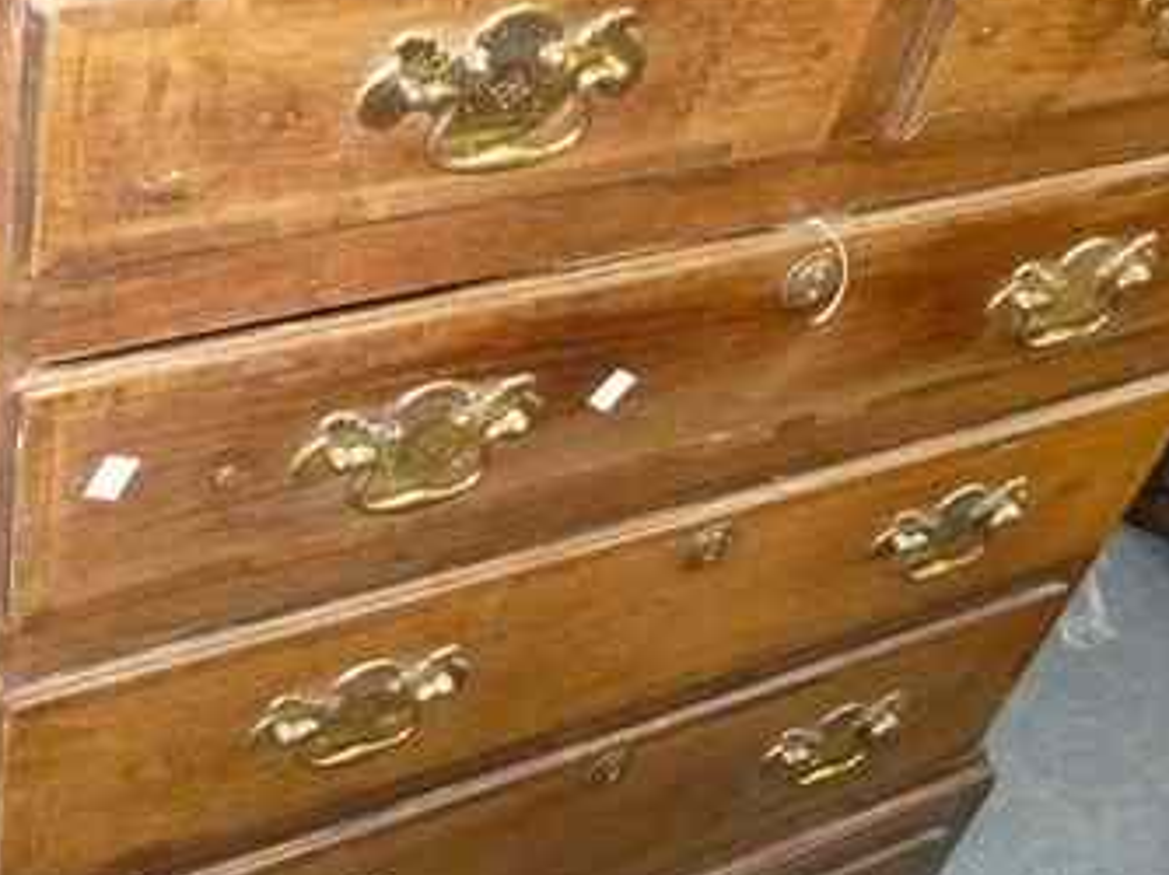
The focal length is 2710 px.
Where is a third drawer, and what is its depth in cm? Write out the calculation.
Position in the image: (544, 649)
Endpoints: (8, 817), (1163, 439)
Apparent size = √((1163 - 8)² + (817 - 439)²) = 1215 px
Actual size ≈ 71.7 cm
Distance = focal length · actual size / apparent size = 2710 · 71.7 / 1215 = 159.9 cm
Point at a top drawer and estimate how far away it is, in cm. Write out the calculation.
Position in the image: (432, 78)
Endpoints: (40, 141), (880, 8)
Apparent size = √((880 - 40)² + (141 - 8)²) = 850 px
Actual size ≈ 39.1 cm
Distance = focal length · actual size / apparent size = 2710 · 39.1 / 850 = 124.7 cm
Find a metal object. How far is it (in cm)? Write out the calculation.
Position in the image: (505, 85)
Endpoints: (358, 117), (645, 57)
Apparent size = √((645 - 358)² + (117 - 57)²) = 293 px
Actual size ≈ 13.7 cm
Distance = focal length · actual size / apparent size = 2710 · 13.7 / 293 = 126.7 cm
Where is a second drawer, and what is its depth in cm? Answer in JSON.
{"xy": [603, 390], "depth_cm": 145.6}
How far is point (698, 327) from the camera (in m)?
1.458
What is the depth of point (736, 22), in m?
1.314
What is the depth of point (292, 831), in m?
1.626
